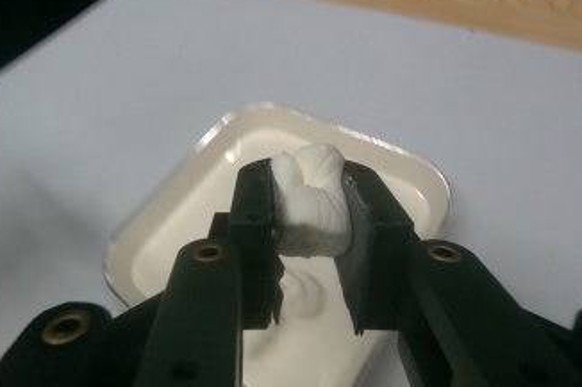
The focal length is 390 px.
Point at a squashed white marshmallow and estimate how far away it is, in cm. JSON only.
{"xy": [315, 214], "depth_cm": 9.1}
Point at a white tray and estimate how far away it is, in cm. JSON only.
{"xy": [309, 354], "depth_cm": 17.7}
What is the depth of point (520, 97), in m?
0.239
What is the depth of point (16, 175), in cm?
30.6
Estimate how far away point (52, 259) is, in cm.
24.7
